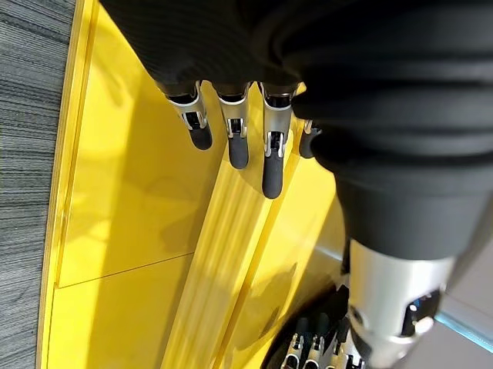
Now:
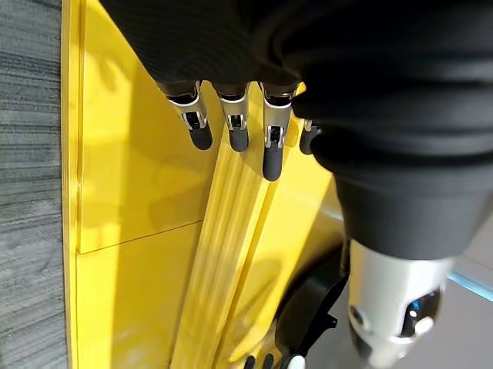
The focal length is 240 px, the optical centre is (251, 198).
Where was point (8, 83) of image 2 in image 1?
[7, 109]
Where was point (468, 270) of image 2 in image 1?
[459, 313]
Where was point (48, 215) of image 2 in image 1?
[29, 242]
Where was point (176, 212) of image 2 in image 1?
[165, 244]
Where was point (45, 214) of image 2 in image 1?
[26, 241]
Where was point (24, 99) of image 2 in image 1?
[21, 126]
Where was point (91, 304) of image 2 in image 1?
[65, 341]
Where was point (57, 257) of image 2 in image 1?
[34, 287]
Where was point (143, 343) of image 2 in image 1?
out of view
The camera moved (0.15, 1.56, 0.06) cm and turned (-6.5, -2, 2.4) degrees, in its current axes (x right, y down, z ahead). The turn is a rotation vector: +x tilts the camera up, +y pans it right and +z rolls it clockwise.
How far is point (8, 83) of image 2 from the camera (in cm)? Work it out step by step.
Match in image 1: (7, 109)
Lens distortion: small
Without the rotation = (7, 109) rotated by (6.5, 2, -2.4) degrees = (9, 91)
Shift in y = 91 - 83 = 8 px, too small to triangulate
Depth by eye ≈ 41.3 cm
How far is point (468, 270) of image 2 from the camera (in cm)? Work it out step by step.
Match in image 1: (459, 313)
Lens distortion: small
Without the rotation = (459, 313) rotated by (6.5, 2, -2.4) degrees = (468, 275)
Shift in y = 275 - 270 = 5 px, too small to triangulate
Depth by eye ≈ 64.7 cm
